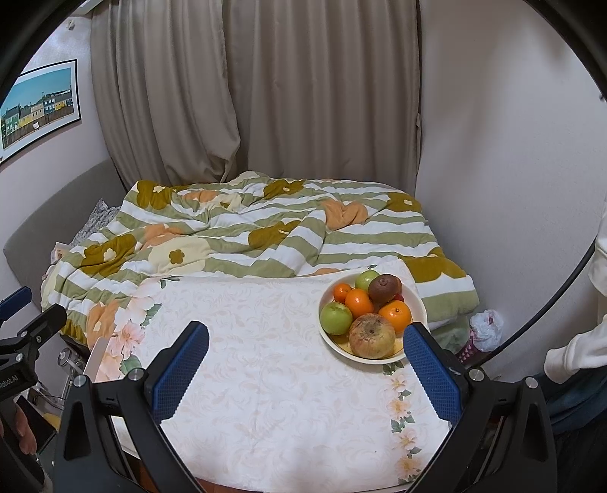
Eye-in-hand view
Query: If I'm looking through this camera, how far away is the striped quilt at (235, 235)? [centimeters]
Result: 91.7
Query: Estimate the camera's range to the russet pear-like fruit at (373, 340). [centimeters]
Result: 31.0
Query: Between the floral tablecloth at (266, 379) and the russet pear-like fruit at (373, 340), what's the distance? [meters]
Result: 0.176
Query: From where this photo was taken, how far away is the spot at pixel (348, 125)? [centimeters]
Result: 124.1
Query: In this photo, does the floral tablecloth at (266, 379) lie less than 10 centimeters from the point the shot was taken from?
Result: no
